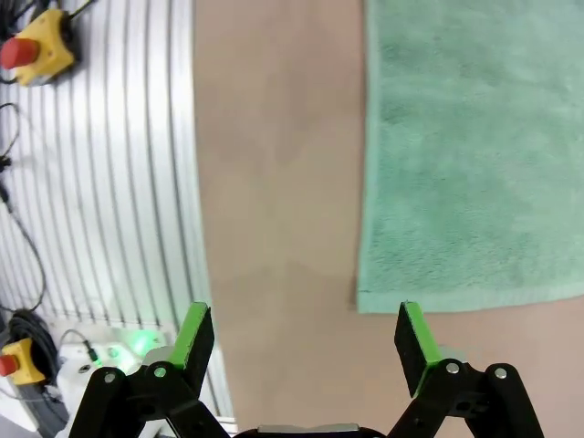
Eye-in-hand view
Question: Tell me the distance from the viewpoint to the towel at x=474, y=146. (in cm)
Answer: That's 19.9 cm.

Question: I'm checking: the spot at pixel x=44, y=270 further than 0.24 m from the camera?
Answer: Yes

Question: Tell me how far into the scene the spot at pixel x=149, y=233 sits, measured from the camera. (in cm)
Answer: Depth: 38.2 cm.

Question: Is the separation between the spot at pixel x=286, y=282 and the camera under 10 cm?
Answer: No

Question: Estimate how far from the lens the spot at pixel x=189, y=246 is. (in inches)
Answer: Maybe 15.1 in.

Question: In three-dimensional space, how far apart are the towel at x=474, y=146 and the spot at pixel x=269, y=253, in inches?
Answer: Roughly 6.3 in.

